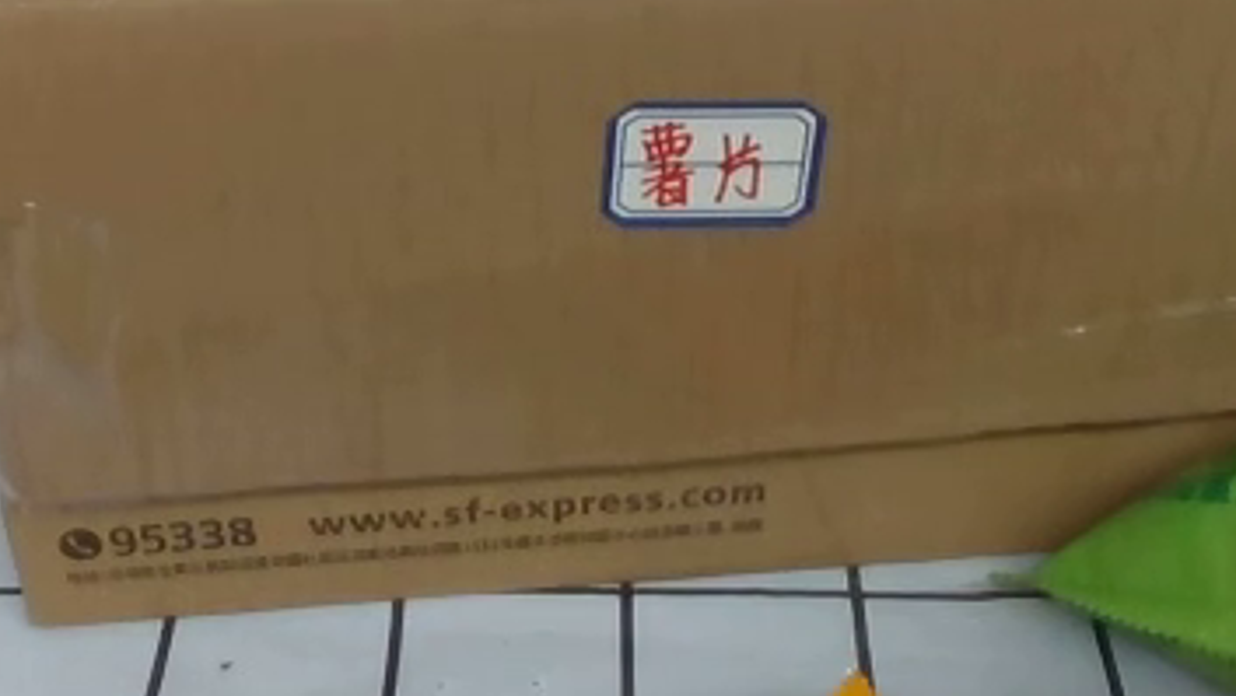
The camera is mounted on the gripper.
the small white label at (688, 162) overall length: 38 millimetres
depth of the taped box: 393 millimetres
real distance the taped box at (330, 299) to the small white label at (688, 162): 71 millimetres
